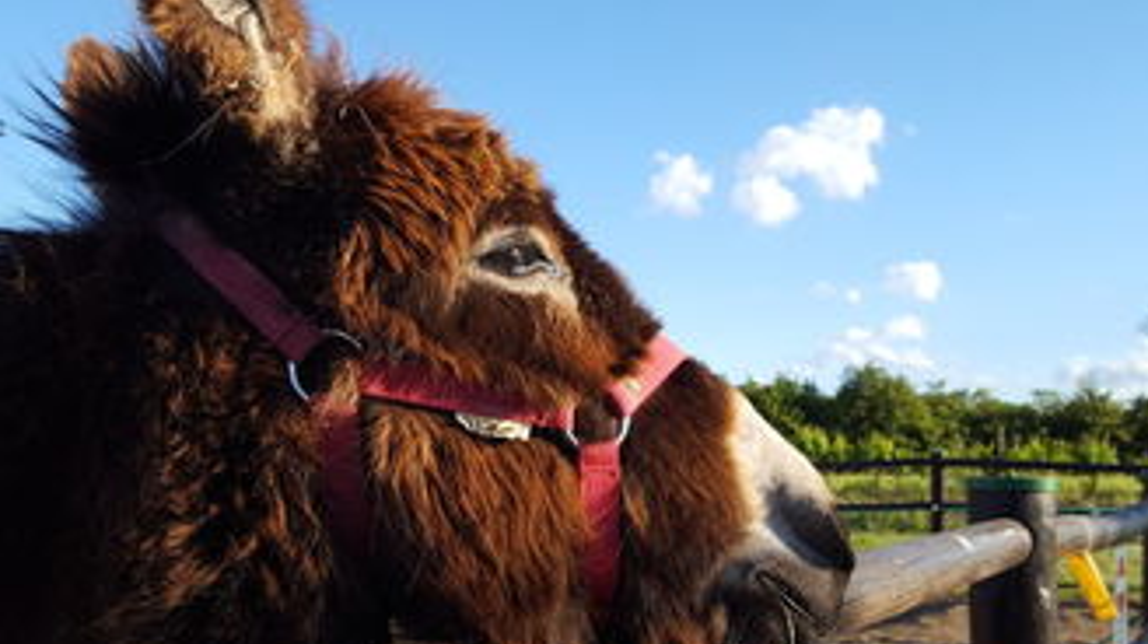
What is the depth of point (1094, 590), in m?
3.464
